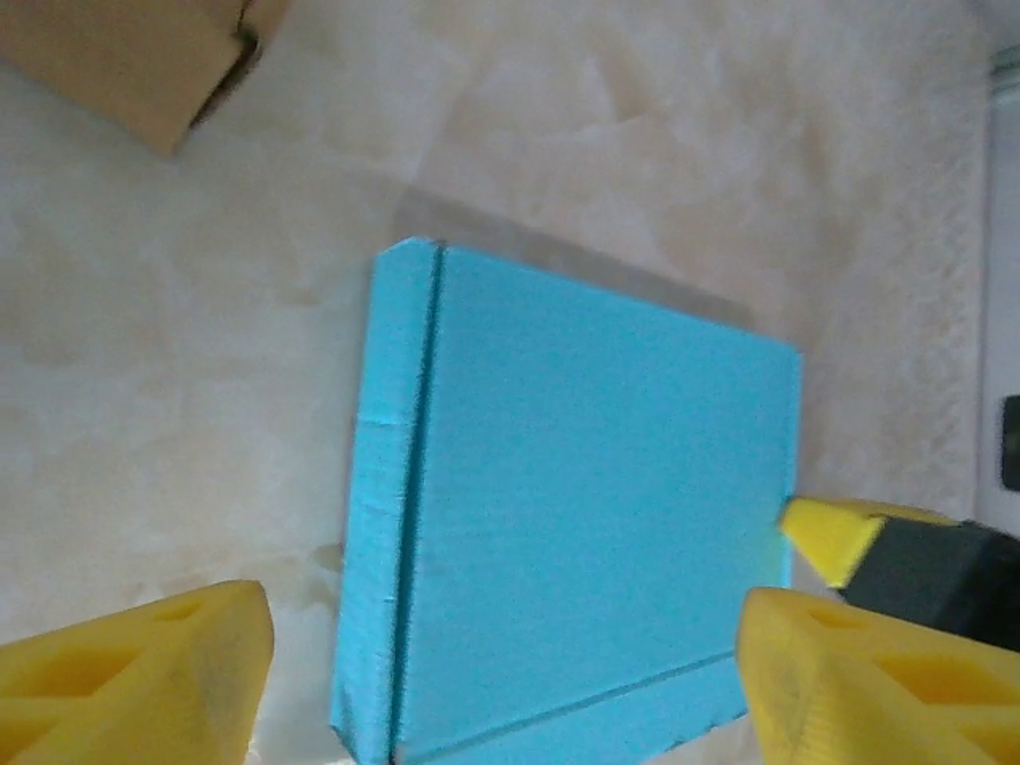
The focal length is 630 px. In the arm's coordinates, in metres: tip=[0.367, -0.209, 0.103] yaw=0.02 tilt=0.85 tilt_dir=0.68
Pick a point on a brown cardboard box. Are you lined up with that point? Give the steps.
Brown cardboard box: at (150, 64)
Going straight down, the gripper lands at: (275, 528)
Gap right in the picture ≈ -0.037 m
Gap up in the picture ≈ 0.094 m
Picture right, in the arm's axes = (cos(yaw), sin(yaw)) = (cos(0.02), sin(0.02)) = (1.000, 0.020)
Picture up, in the arm's axes = (-sin(yaw), cos(yaw)) = (-0.020, 1.000)
Move = gap right × picture right + gap up × picture up = -0.037 × (1.000, 0.020) + 0.094 × (-0.020, 1.000) = (-0.039, 0.093) m
New position = tip + move = (0.367, -0.209) + (-0.039, 0.093) = (0.328, -0.116) m
Length of the move = √((-0.039)² + 0.093²) = 0.101 m
Lined up (within 0.02 m)? 0.101 ≥ 0.02, so no
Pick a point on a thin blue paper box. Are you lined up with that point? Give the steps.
Thin blue paper box: at (576, 470)
Going straight down, the gripper lands at: (275, 528)
Gap right in the picture ≈ 0.076 m
Gap up in the picture ≈ 0.012 m
Picture right, in the arm's axes = (cos(yaw), sin(yaw)) = (cos(0.02), sin(0.02)) = (1.000, 0.020)
Picture up, in the arm's axes = (-sin(yaw), cos(yaw)) = (-0.020, 1.000)
Move = gap right × picture right + gap up × picture up = 0.076 × (1.000, 0.020) + 0.012 × (-0.020, 1.000) = (0.076, 0.014) m
New position = tip + move = (0.367, -0.209) + (0.076, 0.014) = (0.443, -0.195) m
Length of the move = √(0.076² + 0.014²) = 0.077 m
Lined up (within 0.02 m)? 0.077 ≥ 0.02, so no
